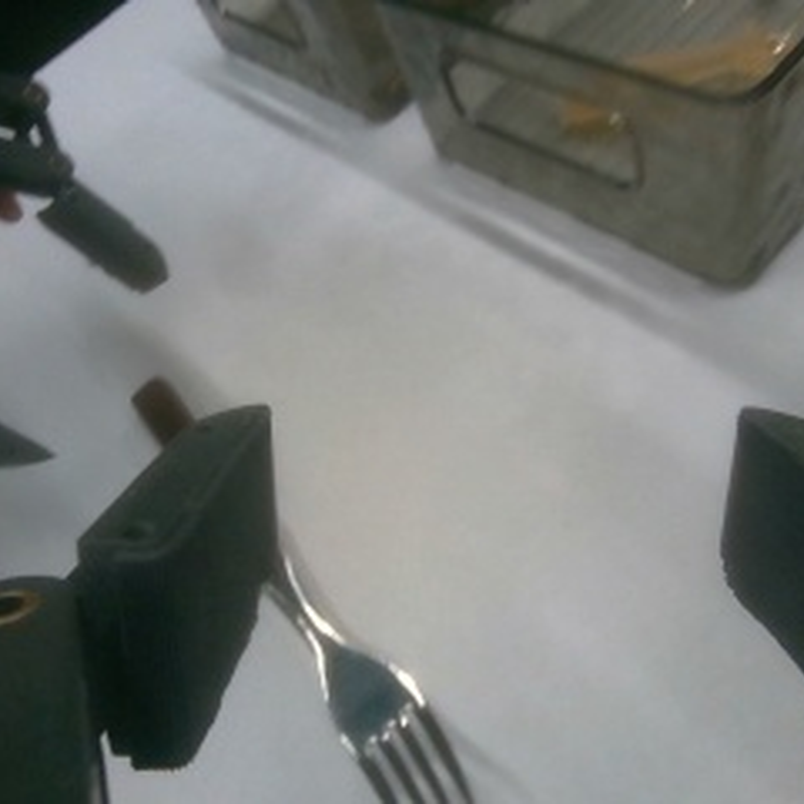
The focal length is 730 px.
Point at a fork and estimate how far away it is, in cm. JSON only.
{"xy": [393, 738], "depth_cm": 19.6}
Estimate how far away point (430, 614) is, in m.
0.21
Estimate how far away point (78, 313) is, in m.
0.34
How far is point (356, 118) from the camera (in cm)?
34.6
